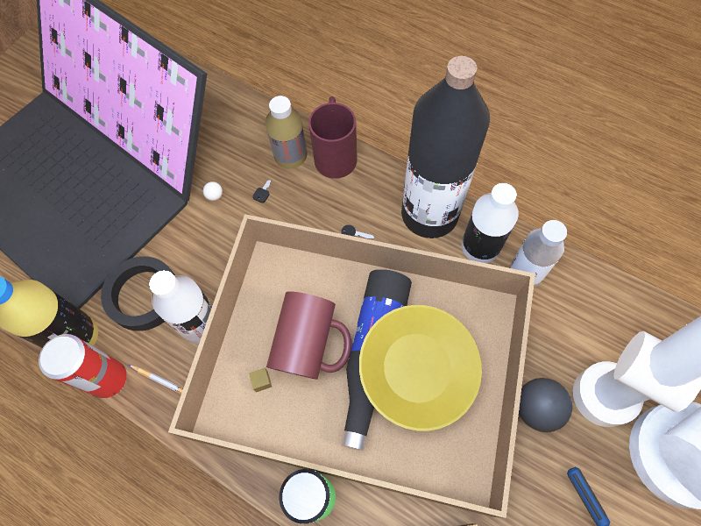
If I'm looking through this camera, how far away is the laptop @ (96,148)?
908 millimetres.
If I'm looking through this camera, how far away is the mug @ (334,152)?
822 millimetres.
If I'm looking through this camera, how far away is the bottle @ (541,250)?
712 millimetres.
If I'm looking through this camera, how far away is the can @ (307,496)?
583 millimetres.
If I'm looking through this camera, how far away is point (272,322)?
795 millimetres.
